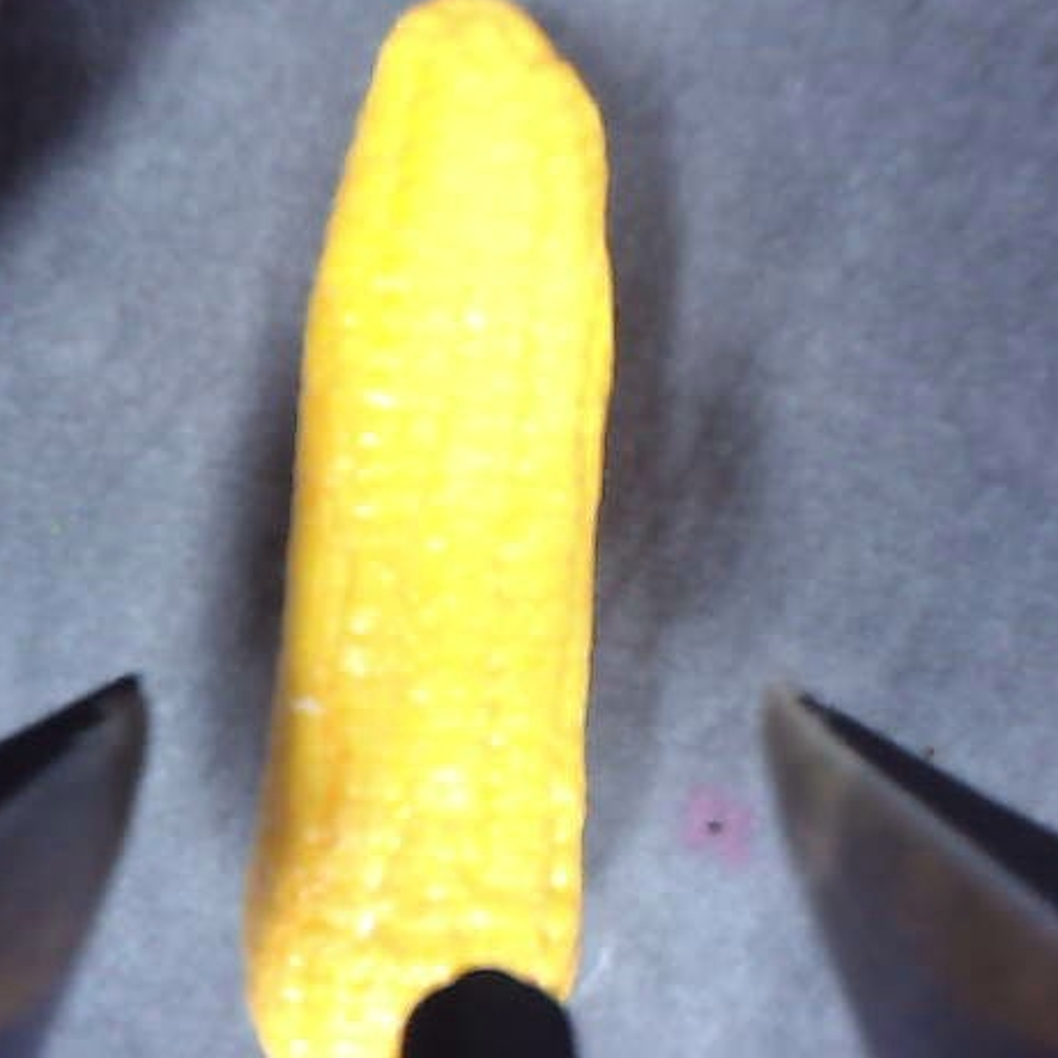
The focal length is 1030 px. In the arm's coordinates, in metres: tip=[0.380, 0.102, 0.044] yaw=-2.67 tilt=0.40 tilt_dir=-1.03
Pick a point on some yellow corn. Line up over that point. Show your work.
Yellow corn: at (422, 803)
Where the gripper would land: (482, 751)
Gap right in the picture ≈ -0.006 m
Gap up in the picture ≈ -0.004 m
Picture right, in the arm's axes = (cos(yaw), sin(yaw)) = (cos(-2.67), sin(-2.67)) = (-0.891, -0.454)
Picture up, in the arm's axes = (-sin(yaw), cos(yaw)) = (0.454, -0.891)
Move = gap right × picture right + gap up × picture up = -0.006 × (-0.891, -0.454) + (-0.004) × (0.454, -0.891) = (0.004, 0.006) m
Target = tip + move = (0.380, 0.102) + (0.004, 0.006) = (0.384, 0.108) m
Distance to move = √(0.004² + 0.006²) = 0.007 m
Lined up before moving (within 0.02 m)? 0.007 < 0.02, so yes
